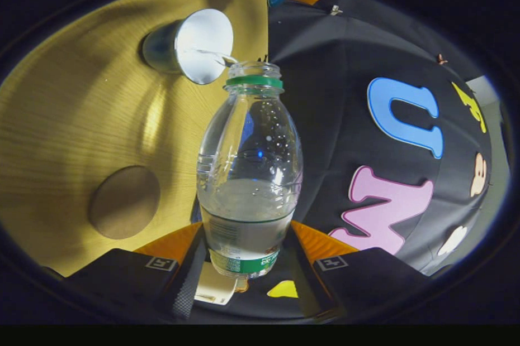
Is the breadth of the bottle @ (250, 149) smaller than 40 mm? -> No.
